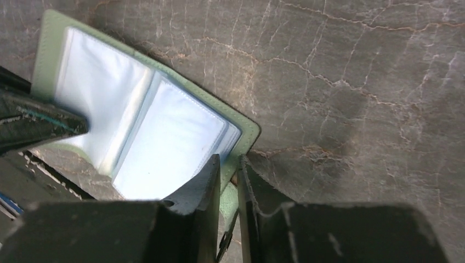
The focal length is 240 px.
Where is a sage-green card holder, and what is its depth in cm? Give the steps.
Position in the image: (162, 124)
Edges: (35, 61), (226, 183)
Apparent size = √((226 - 35)² + (183 - 61)²) = 227 px
True size ≈ 16.0 cm
Depth = focal length · true size / apparent size = 240 · 16.0 / 227 = 16.9 cm
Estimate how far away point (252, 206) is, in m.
0.071
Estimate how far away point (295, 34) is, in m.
0.133
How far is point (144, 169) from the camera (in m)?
0.174
